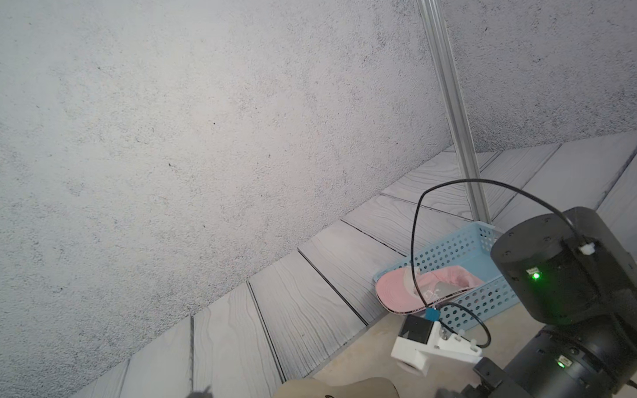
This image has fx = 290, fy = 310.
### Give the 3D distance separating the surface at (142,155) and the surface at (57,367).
42.2 centimeters

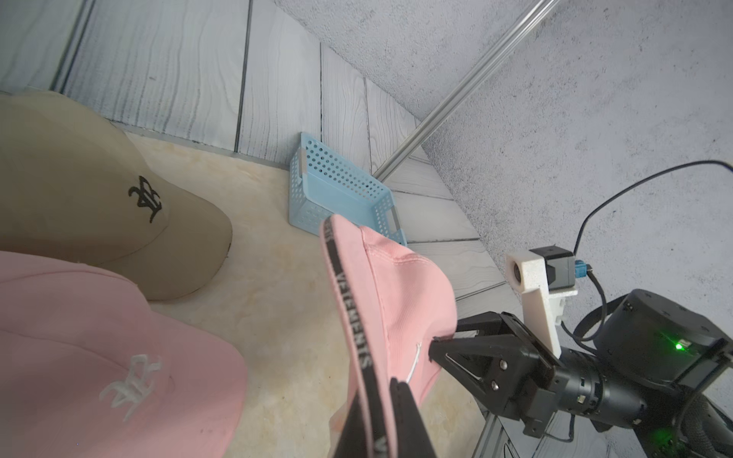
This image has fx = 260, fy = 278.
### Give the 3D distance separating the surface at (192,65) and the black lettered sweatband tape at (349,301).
47.8 centimeters

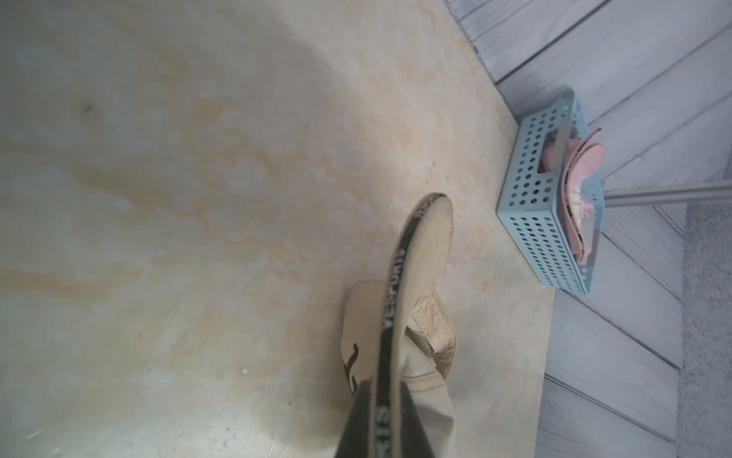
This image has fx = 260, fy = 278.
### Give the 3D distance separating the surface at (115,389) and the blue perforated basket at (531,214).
42.6 centimeters

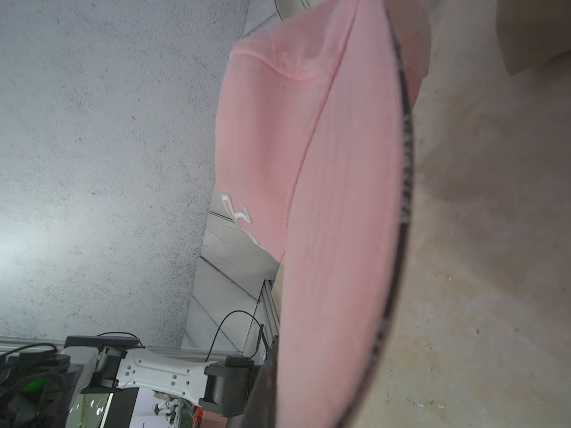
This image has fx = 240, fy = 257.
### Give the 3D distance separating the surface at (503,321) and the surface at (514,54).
18.4 centimeters

